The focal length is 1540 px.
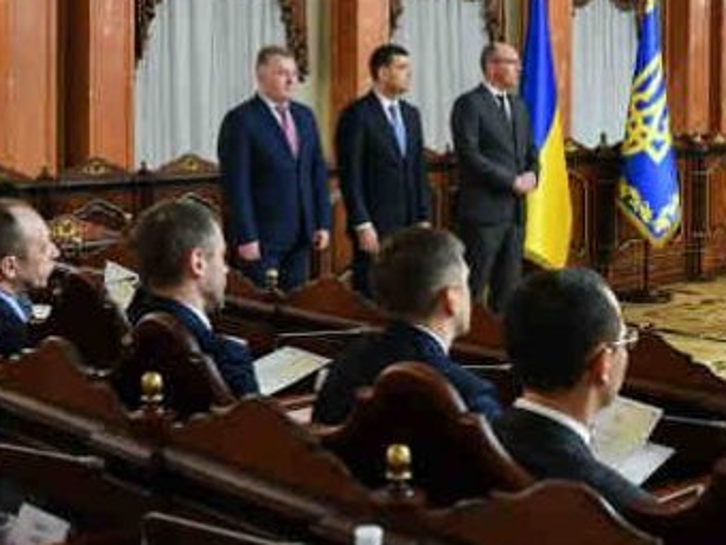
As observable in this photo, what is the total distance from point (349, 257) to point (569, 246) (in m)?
1.29

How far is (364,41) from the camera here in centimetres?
968

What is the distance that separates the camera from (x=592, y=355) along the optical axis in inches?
88.3

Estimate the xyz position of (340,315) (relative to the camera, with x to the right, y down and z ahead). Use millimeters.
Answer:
(-62, 118, 4222)

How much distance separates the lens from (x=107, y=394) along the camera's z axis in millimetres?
2629

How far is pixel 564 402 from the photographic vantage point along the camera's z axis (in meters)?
2.27

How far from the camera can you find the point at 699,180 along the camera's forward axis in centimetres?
1042

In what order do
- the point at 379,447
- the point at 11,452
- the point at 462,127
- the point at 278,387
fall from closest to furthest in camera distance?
the point at 379,447 < the point at 11,452 < the point at 278,387 < the point at 462,127

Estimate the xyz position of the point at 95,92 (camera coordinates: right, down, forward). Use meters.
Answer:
(-1.42, -0.95, 8.18)

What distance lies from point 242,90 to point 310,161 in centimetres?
350

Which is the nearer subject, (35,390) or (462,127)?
(35,390)

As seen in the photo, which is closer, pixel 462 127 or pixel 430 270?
pixel 430 270

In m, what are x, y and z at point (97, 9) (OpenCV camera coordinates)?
(-1.40, -1.38, 8.15)

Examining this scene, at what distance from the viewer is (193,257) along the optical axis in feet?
11.0

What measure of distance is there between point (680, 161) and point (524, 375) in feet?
27.1

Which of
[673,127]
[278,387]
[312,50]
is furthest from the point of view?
[673,127]

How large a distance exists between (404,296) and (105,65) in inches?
221

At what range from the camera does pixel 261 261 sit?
6.18m

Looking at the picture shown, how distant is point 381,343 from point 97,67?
18.3 feet

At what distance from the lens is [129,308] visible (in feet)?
12.0

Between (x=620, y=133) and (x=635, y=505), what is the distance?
11001 millimetres

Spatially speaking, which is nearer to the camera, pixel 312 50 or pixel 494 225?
pixel 494 225

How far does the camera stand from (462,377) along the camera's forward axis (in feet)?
9.28
